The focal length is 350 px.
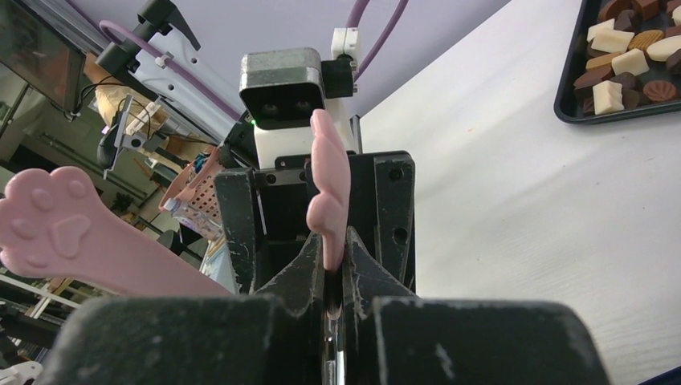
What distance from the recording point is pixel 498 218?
39.8 cm

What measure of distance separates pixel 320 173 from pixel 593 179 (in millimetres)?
357

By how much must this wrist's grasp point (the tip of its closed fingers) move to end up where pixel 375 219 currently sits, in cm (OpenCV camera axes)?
(2.1, -0.3, 3.9)

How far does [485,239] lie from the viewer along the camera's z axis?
39.4 cm

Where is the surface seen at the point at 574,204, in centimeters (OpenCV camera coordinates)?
(23.7, 1.0, 34.6)

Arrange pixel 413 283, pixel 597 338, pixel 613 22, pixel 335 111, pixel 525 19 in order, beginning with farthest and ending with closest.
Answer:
pixel 525 19 > pixel 613 22 > pixel 597 338 > pixel 413 283 > pixel 335 111

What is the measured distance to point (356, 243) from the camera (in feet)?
0.387

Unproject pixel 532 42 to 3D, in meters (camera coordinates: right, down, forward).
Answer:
(0.303, -0.236, 0.538)

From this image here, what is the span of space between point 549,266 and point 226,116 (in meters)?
0.343

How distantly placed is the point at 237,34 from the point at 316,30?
0.168 m

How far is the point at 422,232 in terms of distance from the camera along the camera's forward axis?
1.539ft

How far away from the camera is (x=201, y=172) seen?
2.858ft

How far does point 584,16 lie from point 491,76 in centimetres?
13.7

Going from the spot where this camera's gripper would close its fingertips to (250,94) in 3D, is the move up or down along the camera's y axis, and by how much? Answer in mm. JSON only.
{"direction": "up", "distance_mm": 66}

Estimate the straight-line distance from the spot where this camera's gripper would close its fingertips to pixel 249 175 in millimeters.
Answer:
66

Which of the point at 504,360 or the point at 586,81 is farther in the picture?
the point at 586,81

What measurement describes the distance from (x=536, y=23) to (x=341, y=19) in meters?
0.363

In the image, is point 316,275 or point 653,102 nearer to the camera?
point 316,275

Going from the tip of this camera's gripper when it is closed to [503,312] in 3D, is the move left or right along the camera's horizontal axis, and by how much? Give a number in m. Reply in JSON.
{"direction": "right", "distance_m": 0.018}

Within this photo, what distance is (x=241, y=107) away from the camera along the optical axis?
1.130ft

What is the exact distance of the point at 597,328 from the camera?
274 millimetres

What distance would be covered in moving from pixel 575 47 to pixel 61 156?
18.073 feet

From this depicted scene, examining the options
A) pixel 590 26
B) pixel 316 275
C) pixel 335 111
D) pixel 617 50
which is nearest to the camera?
pixel 316 275

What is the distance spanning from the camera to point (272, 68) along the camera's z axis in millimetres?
170

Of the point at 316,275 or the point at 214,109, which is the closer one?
the point at 316,275

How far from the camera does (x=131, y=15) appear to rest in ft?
2.302

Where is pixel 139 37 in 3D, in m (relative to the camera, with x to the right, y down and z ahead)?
(-0.189, -0.148, 0.325)
